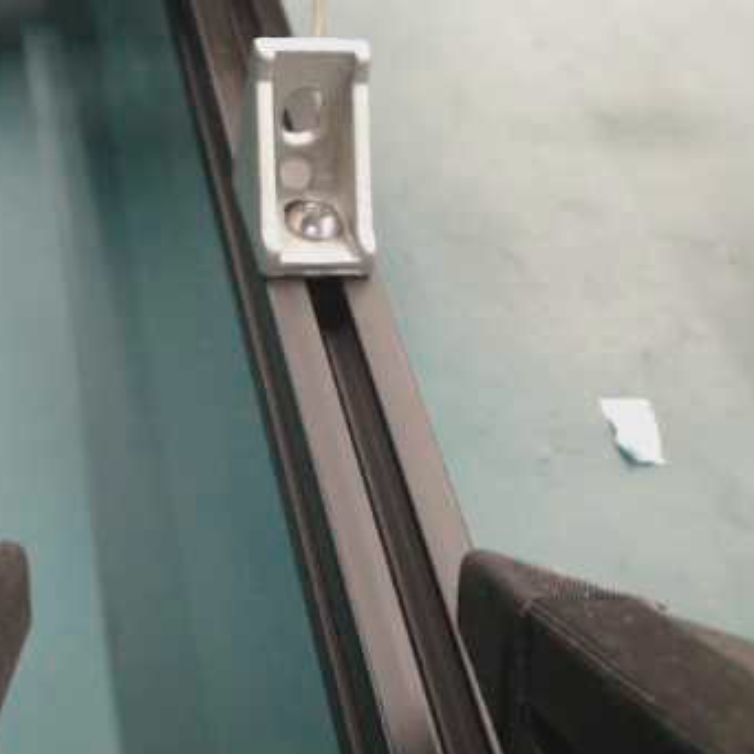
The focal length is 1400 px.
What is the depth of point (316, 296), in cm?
23.1
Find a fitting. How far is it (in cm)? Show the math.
Position in the image: (314, 155)
Edges: (236, 159), (368, 154)
Size in pixels = √((368 - 236)² + (159 - 154)²) = 132 px
Actual size ≈ 2.3 cm
Depth = focal length · actual size / size in pixels = 1400 · 2.3 / 132 = 24.4 cm
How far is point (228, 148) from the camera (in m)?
0.255
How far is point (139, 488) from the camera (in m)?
0.243
